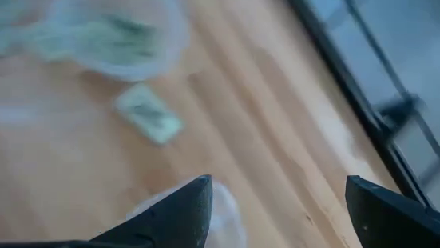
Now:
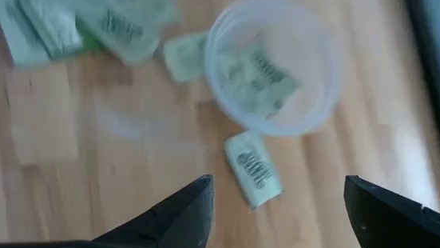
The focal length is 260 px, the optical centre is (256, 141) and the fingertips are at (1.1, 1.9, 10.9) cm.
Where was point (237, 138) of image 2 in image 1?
[126, 95]
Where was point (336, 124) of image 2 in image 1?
[217, 62]
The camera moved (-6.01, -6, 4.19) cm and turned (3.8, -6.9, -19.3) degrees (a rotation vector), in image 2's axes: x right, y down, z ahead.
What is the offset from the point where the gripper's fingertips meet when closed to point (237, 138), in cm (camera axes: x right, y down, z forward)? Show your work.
Match in image 1: (126, 95)
Lens distortion: small
With the camera's turn undone = (126, 95) rotated by (-3.8, 6.9, 19.3) degrees = (182, 81)
Parallax in y = 81 - 138 = -57 px
Pixels from centre = 81 - 141 = -60 px
Depth = (focal length · move down - pixels from centre · move ahead) / parallax = (260 · (-6) - (-60) · 4.19) / (-57) = (-1560 - (-251.4)) / (-57) = -1308.6 / (-57) = 23.0 cm
Right of the camera = (x - centre x) · depth / focal length = (237 - 256) · 23.0 / 260 = -1.7 cm
Down from the camera = (y - centre y) · depth / focal length = (138 - 141) · 23.0 / 260 = -0.3 cm
Offset = (right, down, depth) - fingertips = (-1.7, -0.3, 23.0) - (1.1, 1.9, 10.9) = (-2.8, -2.2, 12.1) cm
If I closed now, would that point be between the fingertips? no
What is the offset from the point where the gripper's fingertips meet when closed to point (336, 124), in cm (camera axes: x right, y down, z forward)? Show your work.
Match in image 1: (217, 62)
Lens distortion: small
With the camera's turn undone = (217, 62) rotated by (-3.8, 6.9, 19.3) degrees = (273, 77)
Parallax in x = 273 - 336 = -63 px
Pixels from centre = 273 - 256 = 17 px
Depth = (focal length · move right - pixels from centre · move ahead) / parallax = (260 · (-6.01) - 17 · 4.19) / (-63) = (-1562.6 - 71.23) / (-63) = -1633.83 / (-63) = 25.9 cm
Right of the camera = (x - centre x) · depth / focal length = (336 - 256) · 25.9 / 260 = 8.0 cm
Down from the camera = (y - centre y) · depth / focal length = (124 - 141) · 25.9 / 260 = -1.7 cm
Offset = (right, down, depth) - fingertips = (8.0, -1.7, 25.9) - (1.1, 1.9, 10.9) = (6.9, -3.6, 15.0) cm
If I closed now, would that point be between the fingertips? no
